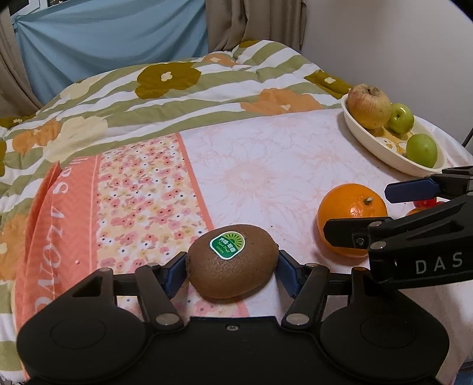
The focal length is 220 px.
### What's the depth to the blue cloth at [82, 47]?
Its depth is about 31.2 inches.

### the kiwi at [247, 268], width
Somewhere near 2.4 inches.

### If you stretched a string from the kiwi at [247, 268] straight to the blue cloth at [82, 47], how long would it be?
Around 57.2 inches.

### quick check: the plate at [391, 143] or the kiwi at [247, 268] closer to cam?
The kiwi, I think.

